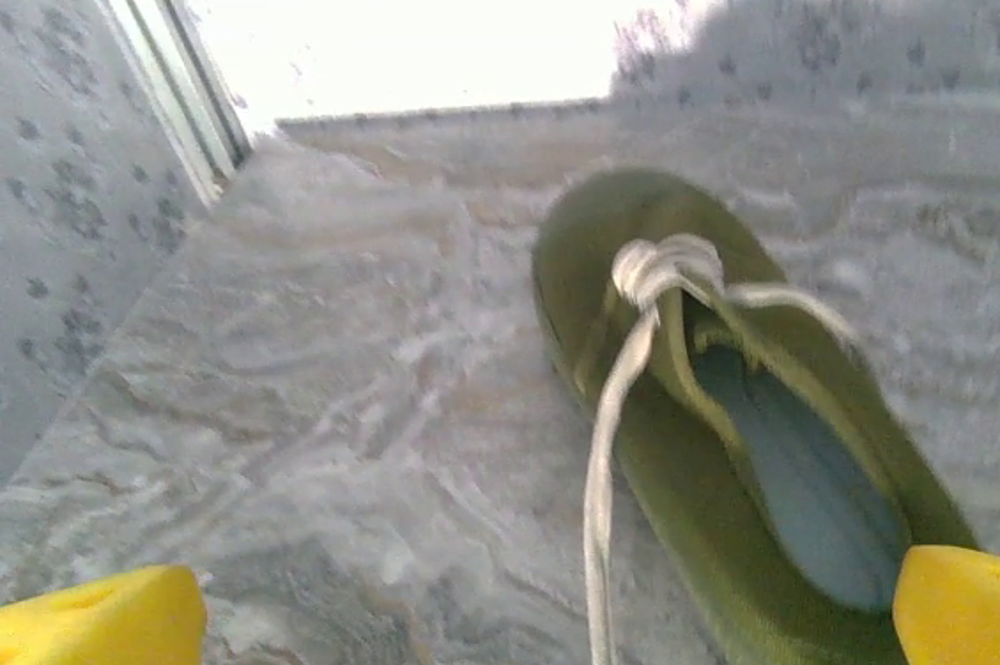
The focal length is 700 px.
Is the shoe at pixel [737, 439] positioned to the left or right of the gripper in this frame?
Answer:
right
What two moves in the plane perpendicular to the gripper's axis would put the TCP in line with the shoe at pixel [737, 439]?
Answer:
6.2 cm right / 5.3 cm down
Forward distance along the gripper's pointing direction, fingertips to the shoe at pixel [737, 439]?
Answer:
approximately 11.5 cm
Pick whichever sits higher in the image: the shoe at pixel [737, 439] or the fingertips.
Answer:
the shoe at pixel [737, 439]
